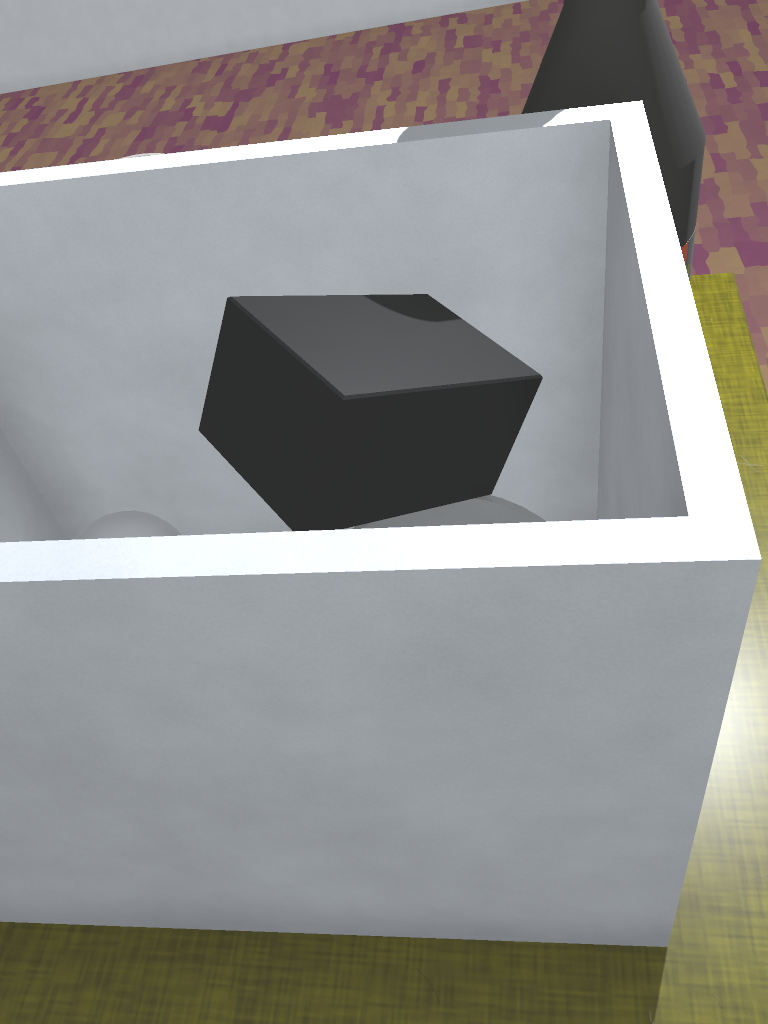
The box at (361, 405) or the spot at pixel (481, 513): which one is nearer the camera? Tell me briefly.
=> Looks like the box at (361, 405).
Nearer to camera: the spot at pixel (664, 518), or the spot at pixel (11, 245)? Answer in a sentence.
=> The spot at pixel (664, 518) is closer to the camera.
How far is the spot at pixel (482, 174) from me, looking through this camera? Tell me briefly.
=> Roughly 31.4 centimeters from the viewpoint.
What distance separates the spot at pixel (448, 520) from the camera? Tell me briefly.
=> Somewhere near 32.7 centimeters.
distance camera the spot at pixel (312, 415)
Tell me briefly.
=> 24.9 centimeters from the camera.
I'd like to know the distance between the spot at pixel (482, 174) and the box at (361, 405). Tell me briefly.
=> Straight line: 12.0 centimeters.
From the camera, how far is the spot at pixel (1, 90)? Answer in a sentence.
=> It's about 350.5 centimeters away.
